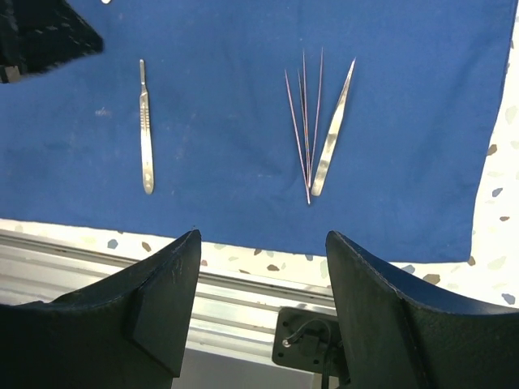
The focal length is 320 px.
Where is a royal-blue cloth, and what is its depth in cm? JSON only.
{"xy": [402, 180], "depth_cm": 30.9}
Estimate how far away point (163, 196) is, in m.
0.348
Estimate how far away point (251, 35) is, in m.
0.299
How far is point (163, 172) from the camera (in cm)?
34.2
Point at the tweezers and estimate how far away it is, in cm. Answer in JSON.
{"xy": [336, 123], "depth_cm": 30.5}
